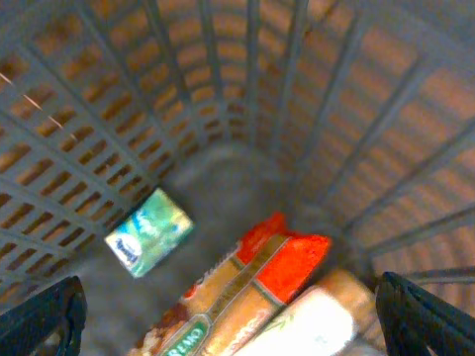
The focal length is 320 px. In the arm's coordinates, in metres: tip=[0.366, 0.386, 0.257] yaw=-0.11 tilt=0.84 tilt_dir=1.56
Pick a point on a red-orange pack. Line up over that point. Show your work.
Red-orange pack: pixel (278, 267)
Going straight down, the gripper lands at: (256, 301)
Error right in the image ≈ 0.019 m
Error up in the image ≈ 0.026 m
Image right, in the arm's axes = (cos(yaw), sin(yaw)) = (cos(-0.11), sin(-0.11)) = (0.994, -0.110)
Image up, in the arm's axes = (-sin(yaw), cos(yaw)) = (0.110, 0.994)
Move = error right · image right + error up · image up = 0.019 · (0.994, -0.110) + 0.026 · (0.110, 0.994) = (0.022, 0.024) m
Target = tip + move = (0.366, 0.386) + (0.022, 0.024) = (0.388, 0.410) m
Distance to move = √(0.022² + 0.024²) = 0.033 m
Already lined up (within 0.02 m)? 0.033 ≥ 0.02, so no
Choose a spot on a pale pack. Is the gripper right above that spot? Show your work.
Pale pack: pixel (312, 331)
Going straight down, the gripper lands at: (256, 301)
Error right in the image ≈ 0.044 m
Error up in the image ≈ -0.023 m
Image right, in the arm's axes = (cos(yaw), sin(yaw)) = (cos(-0.11), sin(-0.11)) = (0.994, -0.110)
Image up, in the arm's axes = (-sin(yaw), cos(yaw)) = (0.110, 0.994)
Move = error right · image right + error up · image up = 0.044 · (0.994, -0.110) + (-0.023) · (0.110, 0.994) = (0.041, -0.028) m
Target = tip + move = (0.366, 0.386) + (0.041, -0.028) = (0.407, 0.358) m
Distance to move = √(0.041² + (-0.028)²) = 0.050 m
Lined up (within 0.02 m)? 0.050 ≥ 0.02, so no
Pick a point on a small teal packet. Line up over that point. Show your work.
Small teal packet: pixel (149, 232)
Going straight down, the gripper lands at: (256, 301)
Error right in the image ≈ -0.108 m
Error up in the image ≈ 0.065 m
Image right, in the arm's axes = (cos(yaw), sin(yaw)) = (cos(-0.11), sin(-0.11)) = (0.994, -0.110)
Image up, in the arm's axes = (-sin(yaw), cos(yaw)) = (0.110, 0.994)
Move = error right · image right + error up · image up = -0.108 · (0.994, -0.110) + 0.065 · (0.110, 0.994) = (-0.100, 0.076) m
Target = tip + move = (0.366, 0.386) + (-0.100, 0.076) = (0.266, 0.462) m
Distance to move = √((-0.100)² + 0.076²) = 0.126 m
Already lined up (within 0.02 m)? 0.126 ≥ 0.02, so no
